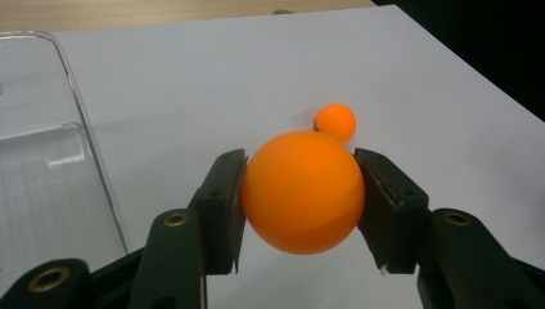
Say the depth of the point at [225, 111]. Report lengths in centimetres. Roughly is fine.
26 centimetres
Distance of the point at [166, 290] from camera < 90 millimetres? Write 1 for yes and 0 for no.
1
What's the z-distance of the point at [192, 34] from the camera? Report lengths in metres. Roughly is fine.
0.32 metres
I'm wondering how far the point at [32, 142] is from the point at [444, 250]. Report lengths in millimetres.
250 millimetres
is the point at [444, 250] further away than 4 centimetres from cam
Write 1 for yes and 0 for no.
1
